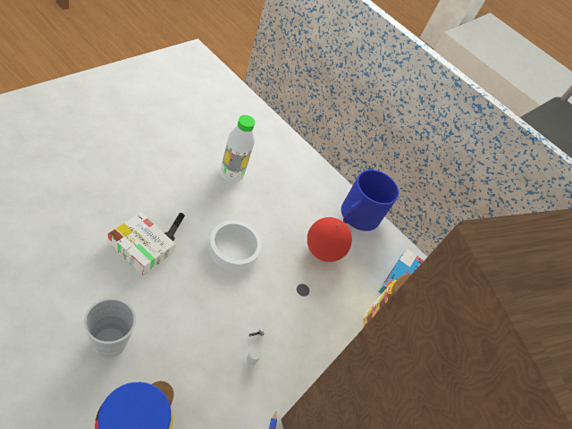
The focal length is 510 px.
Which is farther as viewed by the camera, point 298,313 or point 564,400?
point 298,313

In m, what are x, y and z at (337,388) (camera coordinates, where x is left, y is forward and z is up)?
(-0.058, 0.572, -0.195)

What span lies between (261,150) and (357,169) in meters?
0.38

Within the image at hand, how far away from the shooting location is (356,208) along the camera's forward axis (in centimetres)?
94.8

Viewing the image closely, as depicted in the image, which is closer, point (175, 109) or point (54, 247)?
point (54, 247)

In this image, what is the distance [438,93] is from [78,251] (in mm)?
787

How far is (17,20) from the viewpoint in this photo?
2.15 meters

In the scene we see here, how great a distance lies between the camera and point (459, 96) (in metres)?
1.06

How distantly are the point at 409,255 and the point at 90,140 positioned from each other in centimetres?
64.6

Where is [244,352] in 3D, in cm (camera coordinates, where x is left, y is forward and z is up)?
(6.5, 79.6, -21.6)

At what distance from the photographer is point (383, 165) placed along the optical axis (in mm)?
1294

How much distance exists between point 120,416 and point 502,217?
0.44 meters

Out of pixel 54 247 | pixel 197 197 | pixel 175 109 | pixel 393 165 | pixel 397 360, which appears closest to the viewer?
pixel 397 360

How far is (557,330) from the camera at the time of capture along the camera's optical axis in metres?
0.34

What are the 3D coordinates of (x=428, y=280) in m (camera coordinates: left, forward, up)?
(-0.114, 0.408, -0.053)

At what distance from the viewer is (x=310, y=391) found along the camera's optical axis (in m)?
0.64

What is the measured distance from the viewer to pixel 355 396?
1.756 feet

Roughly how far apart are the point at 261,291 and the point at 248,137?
277 mm

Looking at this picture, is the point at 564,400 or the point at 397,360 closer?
the point at 564,400

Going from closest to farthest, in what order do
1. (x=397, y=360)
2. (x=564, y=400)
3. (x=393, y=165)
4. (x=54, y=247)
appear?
(x=564, y=400), (x=397, y=360), (x=54, y=247), (x=393, y=165)

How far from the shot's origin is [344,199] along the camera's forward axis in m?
1.03

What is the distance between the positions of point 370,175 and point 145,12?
186.8 cm

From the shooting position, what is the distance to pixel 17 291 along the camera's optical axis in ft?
2.48
